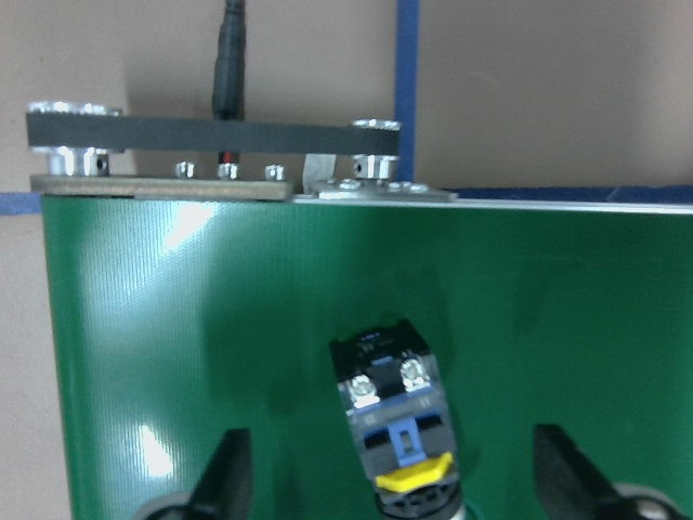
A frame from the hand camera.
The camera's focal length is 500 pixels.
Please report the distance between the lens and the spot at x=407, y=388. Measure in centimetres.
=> 16 centimetres
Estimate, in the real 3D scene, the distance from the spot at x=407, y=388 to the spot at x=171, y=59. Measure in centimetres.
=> 17 centimetres
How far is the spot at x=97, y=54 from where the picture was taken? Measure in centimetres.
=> 21 centimetres
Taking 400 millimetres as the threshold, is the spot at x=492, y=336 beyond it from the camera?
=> nope
